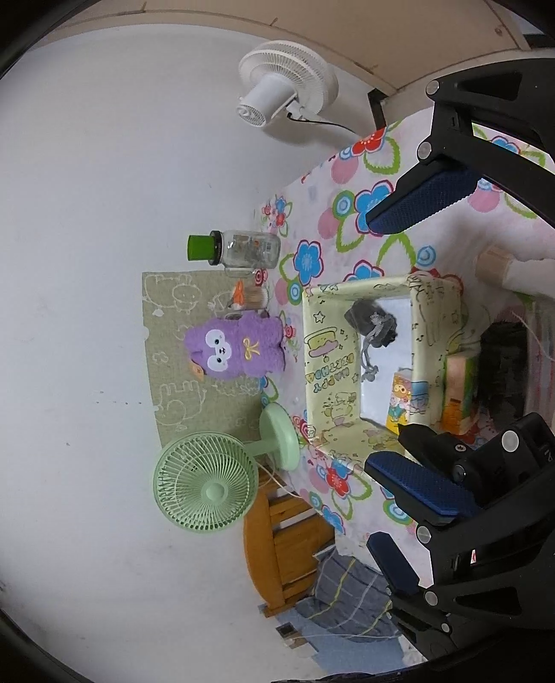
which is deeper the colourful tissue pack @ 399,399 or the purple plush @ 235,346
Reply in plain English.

The more distant is the purple plush.

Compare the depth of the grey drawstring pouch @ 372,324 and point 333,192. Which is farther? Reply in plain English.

Point 333,192 is the farther one.

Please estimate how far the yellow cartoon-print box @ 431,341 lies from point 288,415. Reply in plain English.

0.437 m or so.

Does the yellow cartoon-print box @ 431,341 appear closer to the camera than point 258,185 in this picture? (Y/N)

Y

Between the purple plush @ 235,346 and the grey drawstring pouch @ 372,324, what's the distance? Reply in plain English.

Looks like 0.324 m.

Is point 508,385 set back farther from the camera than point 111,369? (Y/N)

N

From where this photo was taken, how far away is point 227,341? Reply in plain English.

That's 0.532 m.

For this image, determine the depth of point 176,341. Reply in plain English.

Looks like 0.576 m.

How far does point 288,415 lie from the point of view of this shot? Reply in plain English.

Somewhere near 0.577 m.

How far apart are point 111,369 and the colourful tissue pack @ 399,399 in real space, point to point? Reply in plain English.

About 0.578 m apart.

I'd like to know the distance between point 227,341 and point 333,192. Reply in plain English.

Approximately 0.350 m.

